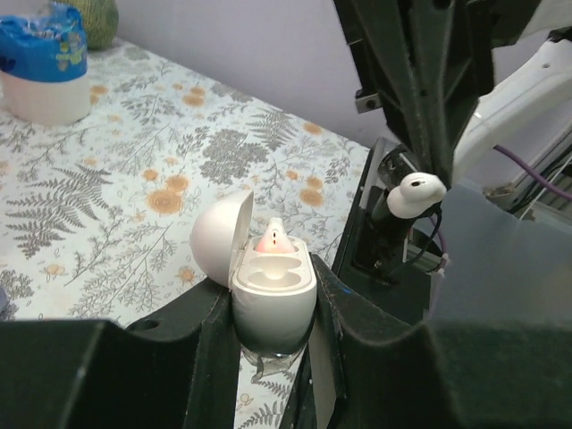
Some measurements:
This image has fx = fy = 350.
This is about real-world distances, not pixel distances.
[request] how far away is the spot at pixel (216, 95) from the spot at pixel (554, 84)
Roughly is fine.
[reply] 54 cm
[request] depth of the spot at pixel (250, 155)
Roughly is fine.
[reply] 59 cm
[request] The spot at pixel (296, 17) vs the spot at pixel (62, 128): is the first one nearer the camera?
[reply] no
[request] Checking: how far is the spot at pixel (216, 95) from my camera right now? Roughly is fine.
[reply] 70 cm
